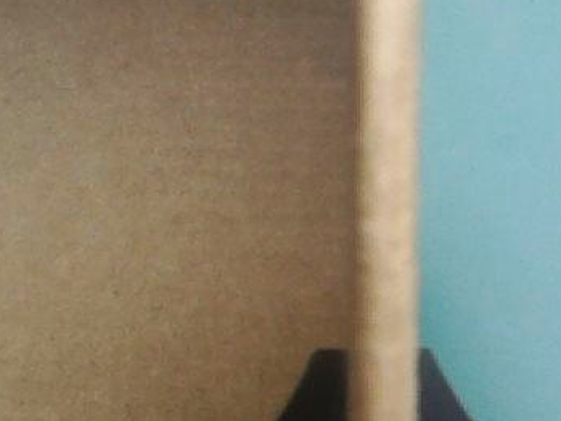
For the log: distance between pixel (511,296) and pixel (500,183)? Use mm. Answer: 53 millimetres
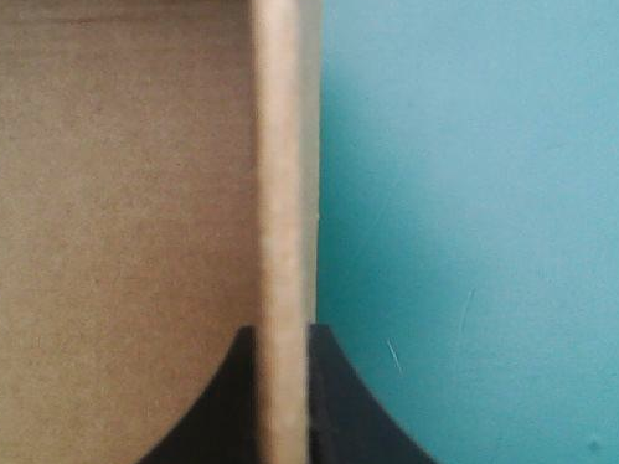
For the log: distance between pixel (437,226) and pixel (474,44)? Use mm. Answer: 66 millimetres
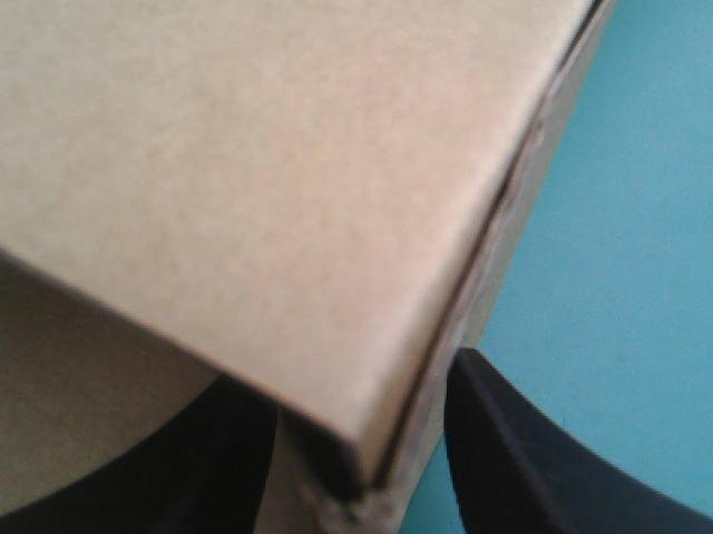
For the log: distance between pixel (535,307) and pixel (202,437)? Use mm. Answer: 198 millimetres
